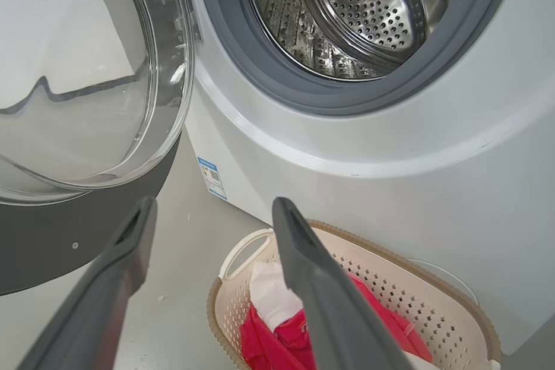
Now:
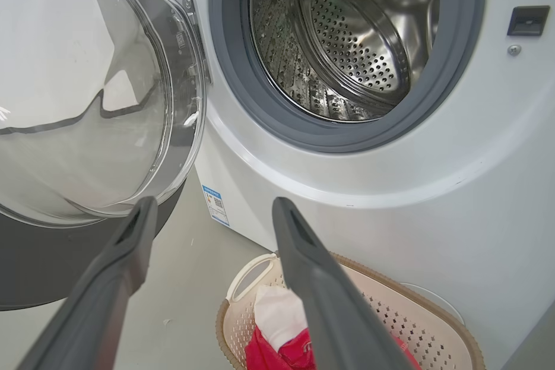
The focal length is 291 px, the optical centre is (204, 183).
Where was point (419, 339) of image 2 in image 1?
[427, 319]
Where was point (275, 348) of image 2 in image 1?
[271, 328]
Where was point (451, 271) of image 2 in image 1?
[467, 246]
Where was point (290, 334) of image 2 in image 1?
[287, 314]
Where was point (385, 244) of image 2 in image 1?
[393, 218]
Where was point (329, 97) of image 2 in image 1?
[335, 57]
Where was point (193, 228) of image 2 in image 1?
[190, 203]
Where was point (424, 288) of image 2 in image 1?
[435, 265]
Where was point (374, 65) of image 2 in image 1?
[386, 19]
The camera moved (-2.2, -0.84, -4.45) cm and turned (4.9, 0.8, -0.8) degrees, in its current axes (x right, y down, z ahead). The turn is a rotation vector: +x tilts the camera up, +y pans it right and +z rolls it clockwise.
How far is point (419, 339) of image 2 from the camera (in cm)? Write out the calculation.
Same point in image 1: (427, 319)
Lens distortion: too large to triangulate
Depth ≈ 40.4 cm
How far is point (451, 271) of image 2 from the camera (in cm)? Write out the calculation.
Same point in image 1: (467, 246)
Lens distortion: too large to triangulate
Depth ≈ 36.4 cm
